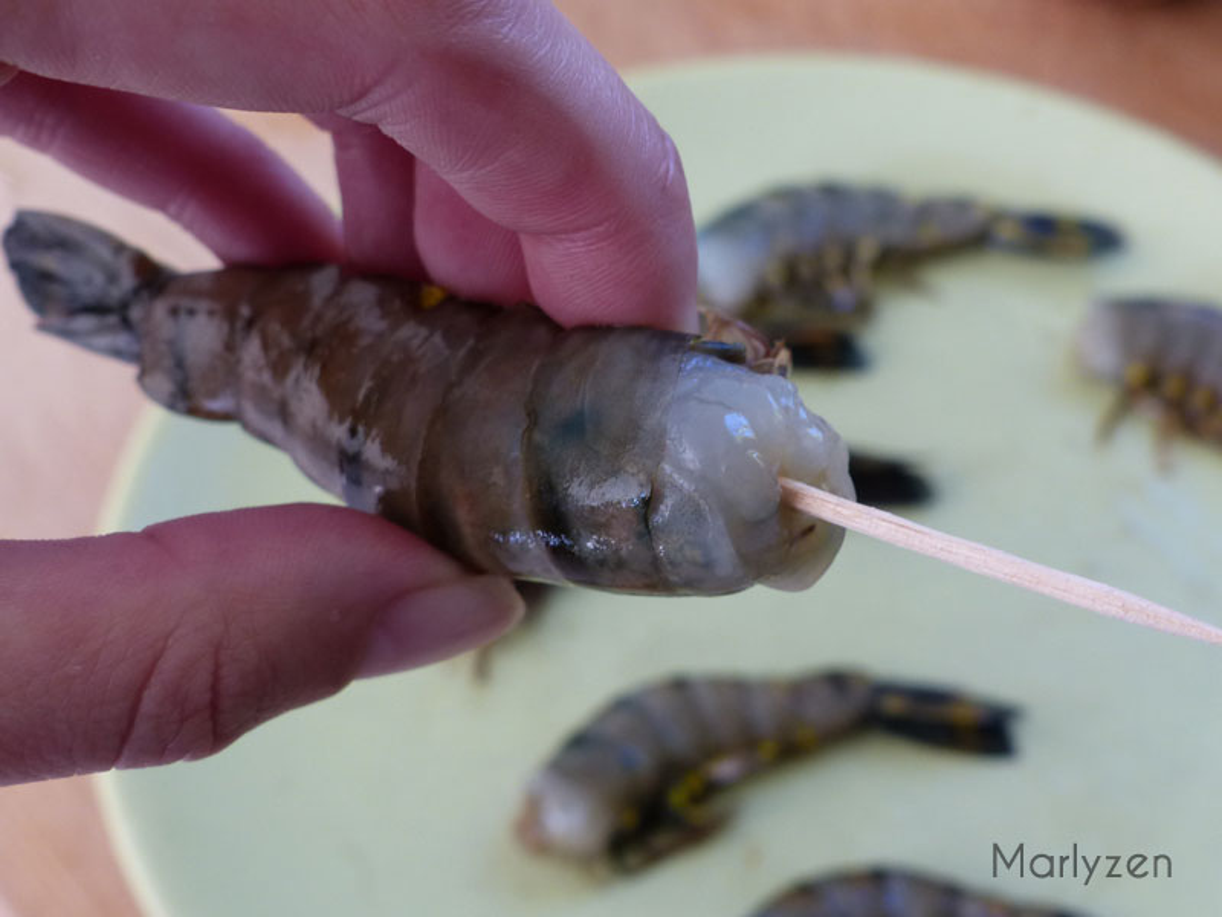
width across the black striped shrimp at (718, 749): 2 cm
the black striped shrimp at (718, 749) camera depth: 27 cm
